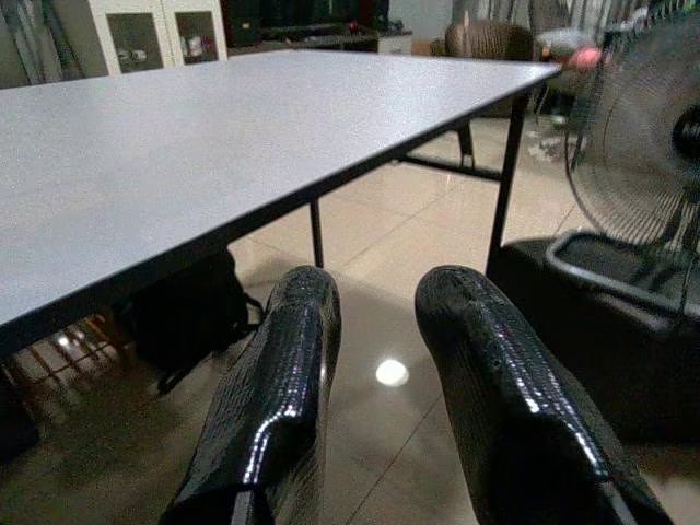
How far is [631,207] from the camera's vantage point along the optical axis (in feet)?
2.65

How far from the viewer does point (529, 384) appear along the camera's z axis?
0.06 m

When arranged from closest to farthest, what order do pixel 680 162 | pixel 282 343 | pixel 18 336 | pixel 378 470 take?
pixel 282 343
pixel 18 336
pixel 680 162
pixel 378 470

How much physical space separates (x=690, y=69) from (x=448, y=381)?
0.85 metres

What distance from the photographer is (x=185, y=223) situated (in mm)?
281

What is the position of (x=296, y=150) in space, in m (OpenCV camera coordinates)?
(-0.046, -0.096, 0.403)

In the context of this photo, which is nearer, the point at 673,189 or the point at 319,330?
the point at 319,330

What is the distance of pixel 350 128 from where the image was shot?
0.46 metres

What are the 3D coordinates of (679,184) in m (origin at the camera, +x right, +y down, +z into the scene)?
(0.546, -0.117, 0.722)

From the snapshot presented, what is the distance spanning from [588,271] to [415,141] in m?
0.59

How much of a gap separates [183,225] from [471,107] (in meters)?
0.41

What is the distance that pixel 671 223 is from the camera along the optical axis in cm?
79.4

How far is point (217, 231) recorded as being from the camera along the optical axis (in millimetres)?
286

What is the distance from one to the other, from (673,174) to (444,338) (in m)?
0.83

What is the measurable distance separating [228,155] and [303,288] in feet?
1.10

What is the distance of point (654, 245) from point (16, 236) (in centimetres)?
101.7

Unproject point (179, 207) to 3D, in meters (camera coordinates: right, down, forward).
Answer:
(-0.113, -0.033, 0.299)

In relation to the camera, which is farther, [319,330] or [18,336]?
[18,336]

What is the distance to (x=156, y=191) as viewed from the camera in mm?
325

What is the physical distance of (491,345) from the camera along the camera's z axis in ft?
0.22

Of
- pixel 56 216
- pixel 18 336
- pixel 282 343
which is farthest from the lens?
pixel 56 216

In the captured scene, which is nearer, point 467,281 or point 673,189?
point 467,281

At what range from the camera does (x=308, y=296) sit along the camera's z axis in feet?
0.28
